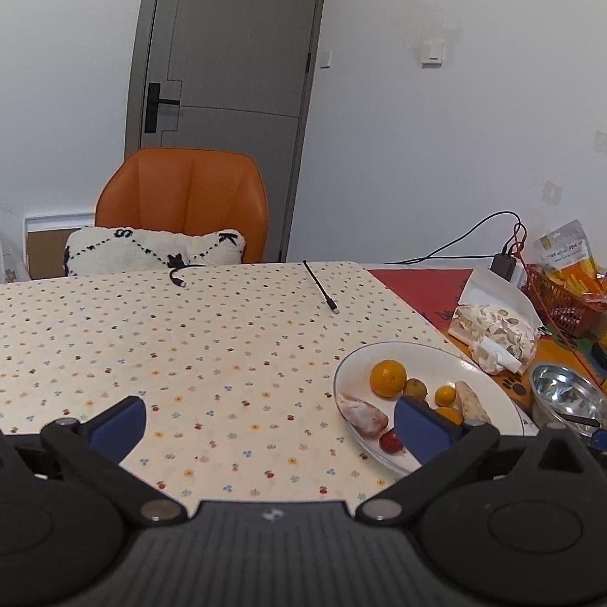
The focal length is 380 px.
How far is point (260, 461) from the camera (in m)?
0.301
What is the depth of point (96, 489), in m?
0.064
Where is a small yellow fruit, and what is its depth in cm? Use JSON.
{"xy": [446, 395], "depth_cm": 36.7}
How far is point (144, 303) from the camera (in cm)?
50.4
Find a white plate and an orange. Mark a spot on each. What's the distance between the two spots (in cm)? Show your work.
White plate: at (438, 368), depth ~ 40.7 cm
Orange: at (387, 379), depth ~ 36.9 cm
Gap across the image ~ 7.6 cm
Depth gap = 40.7 - 36.9 = 3.8 cm
Straight-line distance = sqrt(gap across the image**2 + depth gap**2) = sqrt(7.6**2 + 3.8**2) = 8.5 cm
